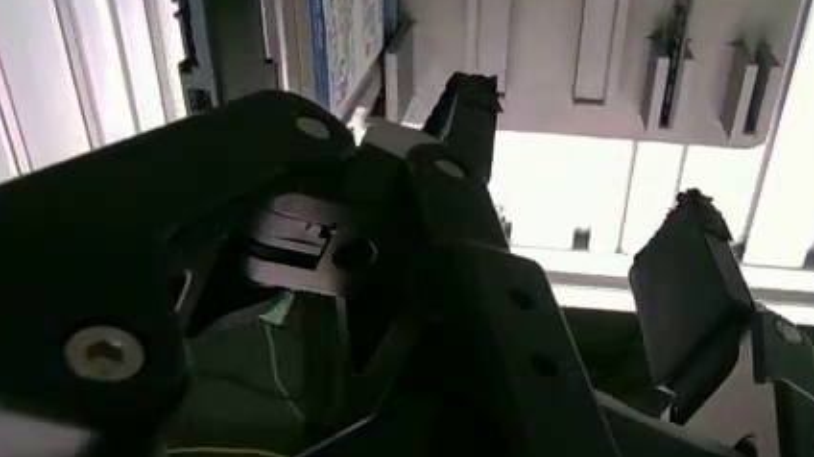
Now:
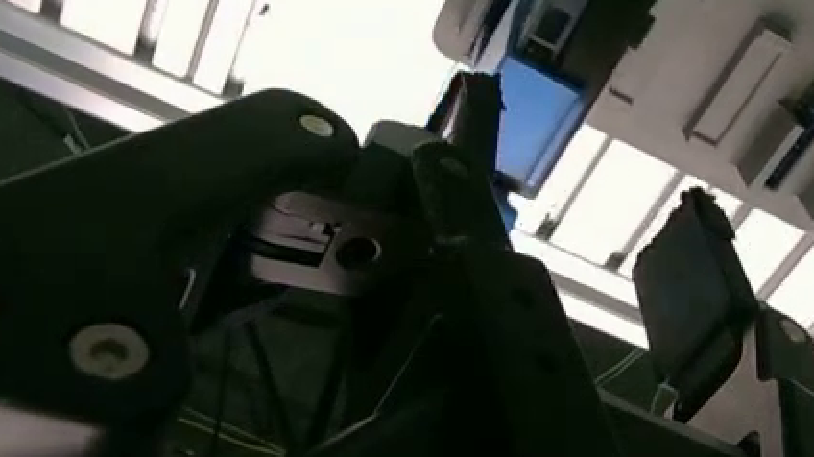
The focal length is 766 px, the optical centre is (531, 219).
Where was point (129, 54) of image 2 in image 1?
hidden
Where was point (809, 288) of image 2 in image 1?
[790, 202]
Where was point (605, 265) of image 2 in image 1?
[575, 244]
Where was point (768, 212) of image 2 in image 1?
[700, 144]
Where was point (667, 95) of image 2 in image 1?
[539, 74]
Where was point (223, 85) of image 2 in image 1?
hidden
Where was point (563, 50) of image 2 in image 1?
hidden
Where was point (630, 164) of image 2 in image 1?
[547, 147]
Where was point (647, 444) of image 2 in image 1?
on the gripper
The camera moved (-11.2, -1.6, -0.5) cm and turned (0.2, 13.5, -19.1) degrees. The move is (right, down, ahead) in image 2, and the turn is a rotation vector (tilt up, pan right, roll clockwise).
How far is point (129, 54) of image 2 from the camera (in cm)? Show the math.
In image 1: hidden, so can't triangulate
Depth ≈ 32.9 cm
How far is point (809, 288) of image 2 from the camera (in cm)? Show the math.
In image 1: (790, 202)
Lens distortion: small
Corrected for the turn = (790, 202) rotated by (-0.2, -13.5, 19.1) degrees = (595, 258)
Parallax in x = 595 − 809 = -214 px
Pixels from centre = 595 − 531 = 64 px
Depth = (focal length × move right − pixels from centre × move ahead) ÷ parallax = (766 × (-11.2) − 64 × (-0.5)) ÷ (-214) = (-8579.2 − (-32)) ÷ (-214) = -8547.2 ÷ (-214) = 39.9 cm
